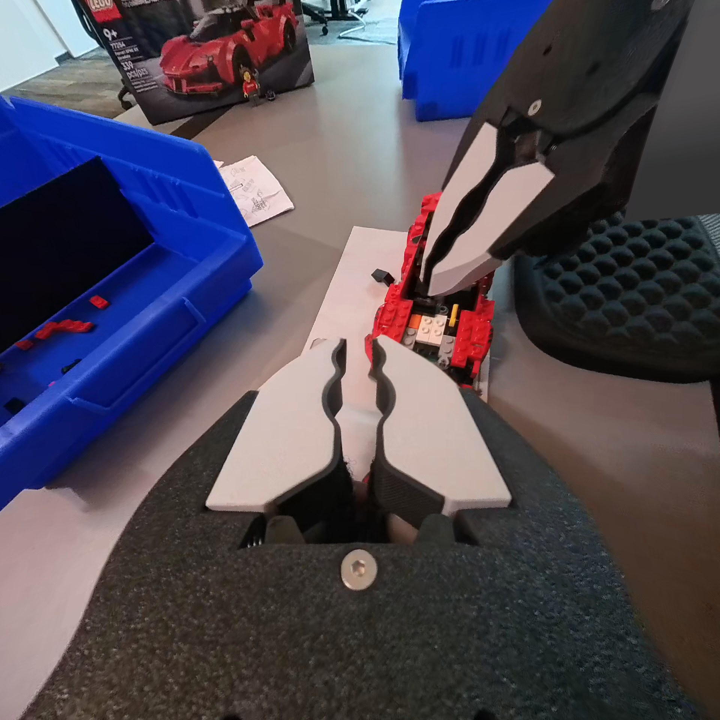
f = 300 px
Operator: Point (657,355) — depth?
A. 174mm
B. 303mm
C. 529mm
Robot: A
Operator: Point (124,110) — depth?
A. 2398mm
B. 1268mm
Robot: A
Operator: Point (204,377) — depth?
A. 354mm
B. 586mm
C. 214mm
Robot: C
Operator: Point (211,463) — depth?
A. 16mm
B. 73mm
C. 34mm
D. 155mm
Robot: B
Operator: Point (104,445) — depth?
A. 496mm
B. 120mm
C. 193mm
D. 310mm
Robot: C
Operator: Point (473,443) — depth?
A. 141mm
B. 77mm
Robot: B
